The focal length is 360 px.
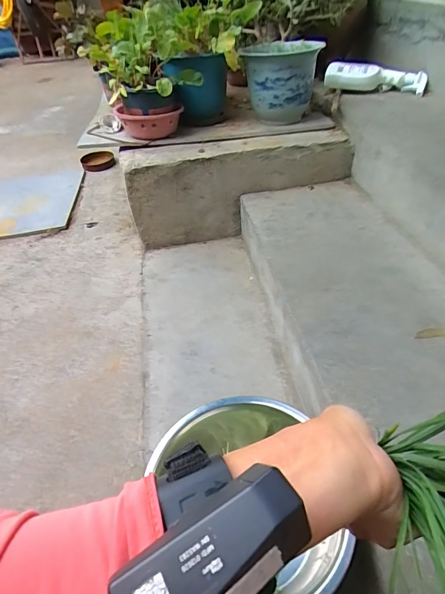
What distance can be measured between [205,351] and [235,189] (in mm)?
469

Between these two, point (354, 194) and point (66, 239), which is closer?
point (354, 194)

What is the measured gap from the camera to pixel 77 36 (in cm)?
104.5

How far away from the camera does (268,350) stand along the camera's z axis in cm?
77.9

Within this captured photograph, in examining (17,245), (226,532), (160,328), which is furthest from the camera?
(17,245)

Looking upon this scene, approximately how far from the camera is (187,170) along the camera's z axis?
94.7 cm

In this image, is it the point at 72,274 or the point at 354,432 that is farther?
the point at 72,274

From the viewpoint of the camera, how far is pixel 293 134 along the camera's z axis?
1031 mm

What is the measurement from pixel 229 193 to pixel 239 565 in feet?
3.161

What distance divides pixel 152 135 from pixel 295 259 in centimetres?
51.1

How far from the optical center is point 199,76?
916 mm

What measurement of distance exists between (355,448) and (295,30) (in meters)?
1.266

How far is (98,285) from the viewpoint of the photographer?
1.002 meters

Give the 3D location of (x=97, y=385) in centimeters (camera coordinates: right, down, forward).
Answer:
(-26.2, 18.6, 76.5)

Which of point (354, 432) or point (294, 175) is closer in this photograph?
point (354, 432)

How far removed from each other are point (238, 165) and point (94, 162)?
2.965 feet

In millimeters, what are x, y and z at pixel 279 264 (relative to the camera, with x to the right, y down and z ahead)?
(121, -69, 772)

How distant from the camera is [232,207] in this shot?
1.038 m

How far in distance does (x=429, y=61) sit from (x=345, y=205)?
2.188 feet

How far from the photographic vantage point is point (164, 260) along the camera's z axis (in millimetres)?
1049

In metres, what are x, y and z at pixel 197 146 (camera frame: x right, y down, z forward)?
(-0.068, -0.406, 0.981)

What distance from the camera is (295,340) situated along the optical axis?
641 mm

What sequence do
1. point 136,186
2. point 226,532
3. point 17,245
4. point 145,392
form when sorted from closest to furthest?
point 226,532
point 145,392
point 136,186
point 17,245
